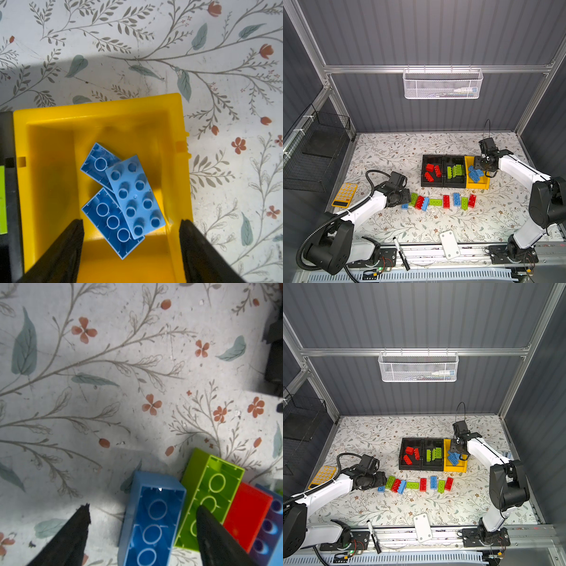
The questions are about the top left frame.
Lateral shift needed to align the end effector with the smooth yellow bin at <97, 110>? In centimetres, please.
left 2.7 cm
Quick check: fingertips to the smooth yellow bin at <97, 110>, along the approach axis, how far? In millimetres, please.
approx. 46 mm
